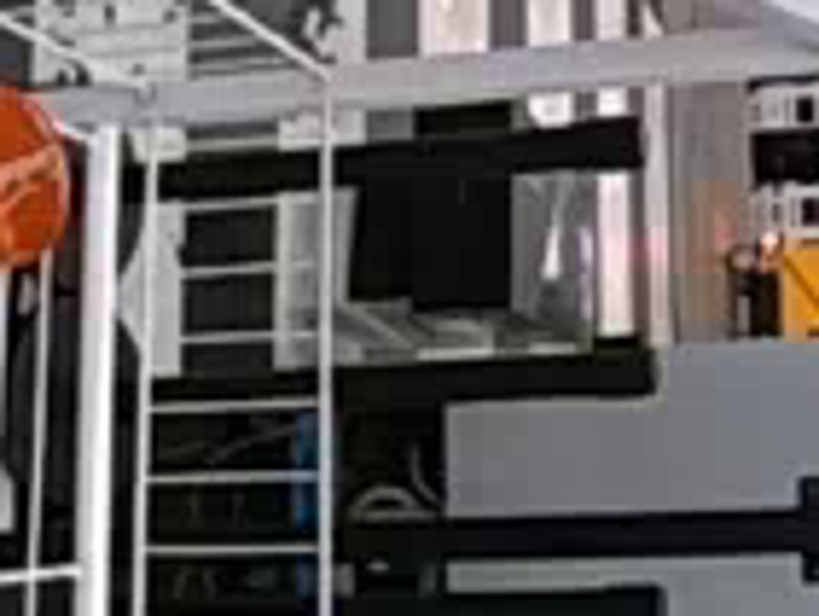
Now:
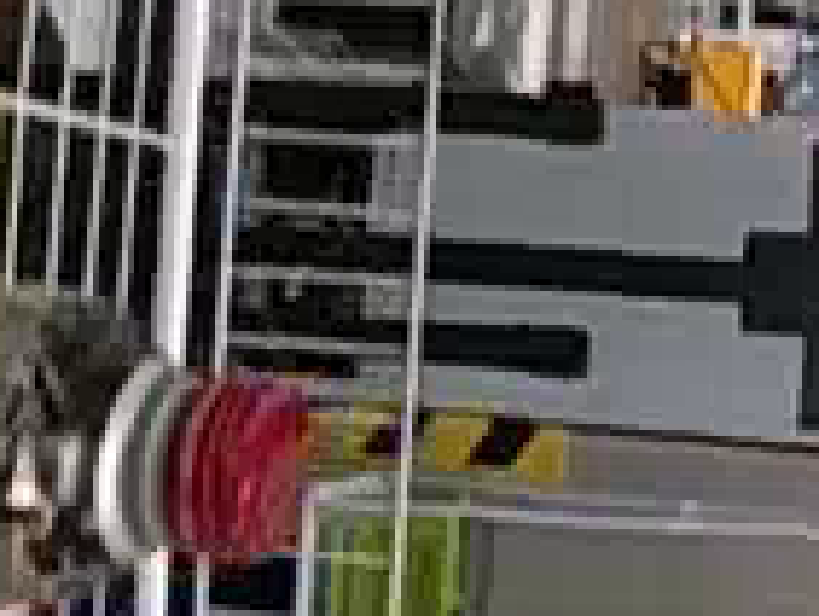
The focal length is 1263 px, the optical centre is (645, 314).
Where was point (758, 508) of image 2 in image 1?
out of view
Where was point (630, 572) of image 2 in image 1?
out of view
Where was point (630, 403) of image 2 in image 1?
out of view
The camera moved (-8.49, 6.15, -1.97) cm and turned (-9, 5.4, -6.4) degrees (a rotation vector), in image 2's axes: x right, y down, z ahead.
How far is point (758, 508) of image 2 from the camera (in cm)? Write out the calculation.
In image 1: out of view, so can't triangulate
Estimated depth: about 208.2 cm
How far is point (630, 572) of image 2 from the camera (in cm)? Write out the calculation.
In image 1: out of view, so can't triangulate
Estimated depth: about 208.7 cm
